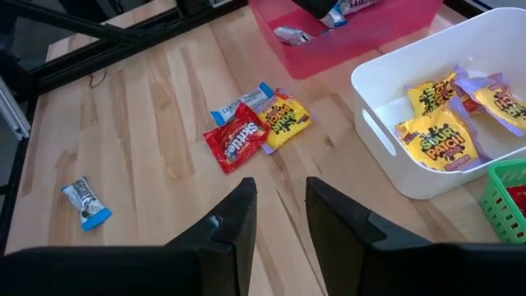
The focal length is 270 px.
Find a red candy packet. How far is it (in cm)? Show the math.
Position in the image: (236, 139)
Edges: (215, 155), (259, 119)
Size in pixels = sqrt((259 - 215)**2 + (155 - 119)**2) = 57 px
Real size ~ 7.4 cm
Distance from the camera = focal length * real size / size in pixels = 270 * 7.4 / 57 = 35.1 cm
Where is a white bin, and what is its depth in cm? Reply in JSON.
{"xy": [481, 45], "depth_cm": 30.5}
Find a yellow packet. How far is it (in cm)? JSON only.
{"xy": [283, 114], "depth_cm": 34.7}
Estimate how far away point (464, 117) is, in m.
0.28
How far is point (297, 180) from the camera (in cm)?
31.4
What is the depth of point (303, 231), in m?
0.28
